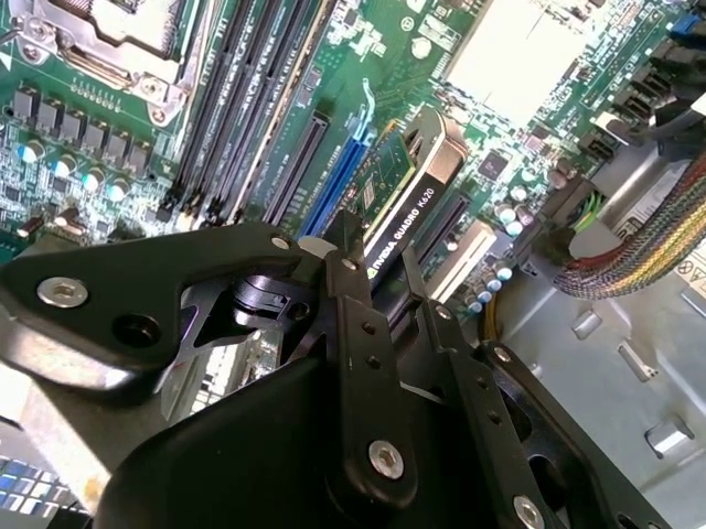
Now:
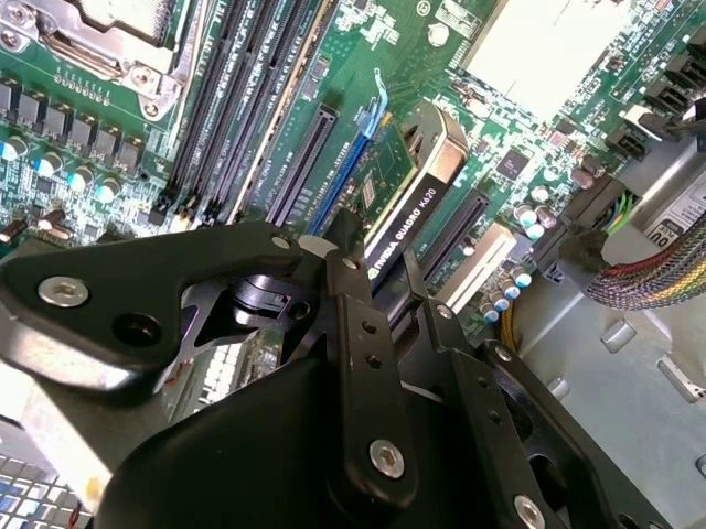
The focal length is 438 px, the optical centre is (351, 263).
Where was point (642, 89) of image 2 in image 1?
[610, 97]
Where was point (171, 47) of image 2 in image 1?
[177, 60]
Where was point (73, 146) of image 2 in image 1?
[87, 148]
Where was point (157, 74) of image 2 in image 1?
[164, 84]
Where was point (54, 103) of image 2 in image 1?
[70, 109]
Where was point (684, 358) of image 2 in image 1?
[640, 343]
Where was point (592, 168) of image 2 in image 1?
[566, 169]
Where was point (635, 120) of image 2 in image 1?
[604, 126]
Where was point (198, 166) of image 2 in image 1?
[201, 168]
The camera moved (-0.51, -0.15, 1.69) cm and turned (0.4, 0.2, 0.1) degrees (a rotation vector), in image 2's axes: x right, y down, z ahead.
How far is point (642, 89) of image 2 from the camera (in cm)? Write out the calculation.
Match in image 1: (610, 97)
Lens distortion: small
Without the rotation = (610, 97) rotated by (-0.4, -0.2, -0.1) degrees = (607, 100)
Shift in x = 607 - 642 = -35 px
Pixels from centre = 607 - 351 = 256 px
Depth = (focal length * move right - pixels from centre * move ahead) / shift = (438 * (-0.51) - 256 * 1.69) / (-35) = (-223.38 - 432.64) / (-35) = -656.02 / (-35) = 18.7 cm
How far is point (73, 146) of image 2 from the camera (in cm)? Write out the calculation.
Match in image 1: (87, 148)
Lens distortion: small
Without the rotation = (87, 148) rotated by (-0.4, -0.2, -0.1) degrees = (85, 151)
Shift in x = 85 - 73 = 12 px
Pixels from centre = 85 - 351 = -266 px
Depth = (focal length * move right - pixels from centre * move ahead) / shift = (438 * (-0.51) - (-266) * 1.69) / 12 = (-223.38 - (-449.54)) / 12 = 226.16 / 12 = 18.8 cm
